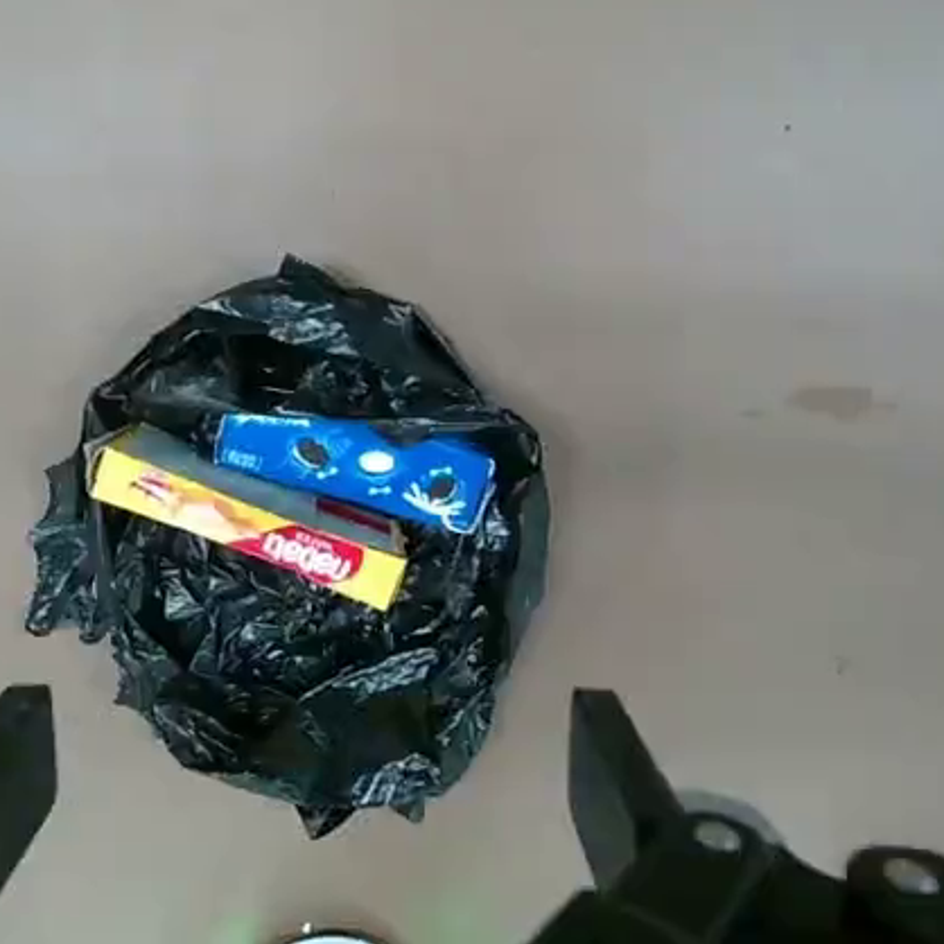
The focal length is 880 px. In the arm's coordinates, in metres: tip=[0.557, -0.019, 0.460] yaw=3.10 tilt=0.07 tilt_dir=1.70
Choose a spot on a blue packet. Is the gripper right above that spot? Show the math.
Blue packet: at (436, 484)
Where the gripper would land: (352, 379)
Gap right in the picture ≈ 0.054 m
Gap up in the picture ≈ -0.072 m
Picture right, in the arm's axes = (cos(yaw), sin(yaw)) = (cos(3.10), sin(3.10)) = (-0.999, 0.042)
Picture up, in the arm's axes = (-sin(yaw), cos(yaw)) = (-0.042, -0.999)
Move = gap right × picture right + gap up × picture up = 0.054 × (-0.999, 0.042) + (-0.072) × (-0.042, -0.999) = (-0.051, 0.074) m
Target = tip + move = (0.557, -0.019) + (-0.051, 0.074) = (0.506, 0.055) m
Length of the move = √((-0.051)² + 0.074²) = 0.090 m
Lined up (within 0.02 m)? 0.090 ≥ 0.02, so no
